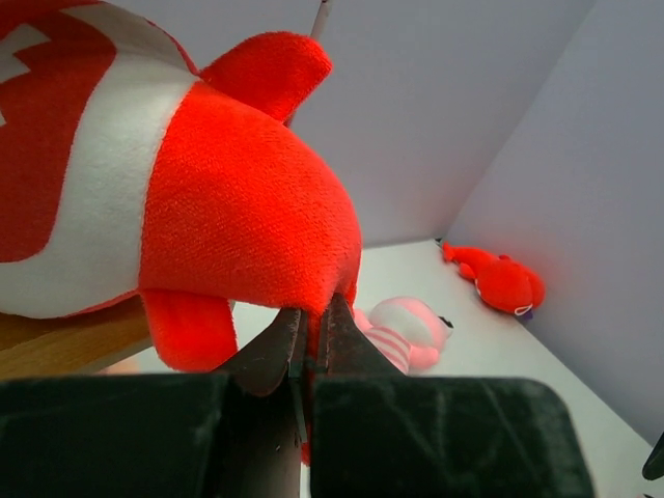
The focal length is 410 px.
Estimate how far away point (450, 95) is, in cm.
64.7
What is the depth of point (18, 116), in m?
0.110
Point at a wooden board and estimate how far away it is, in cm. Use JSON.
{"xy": [79, 344], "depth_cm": 15.9}
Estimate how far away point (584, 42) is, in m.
0.707
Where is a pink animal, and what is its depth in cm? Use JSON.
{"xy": [402, 326], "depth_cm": 54.2}
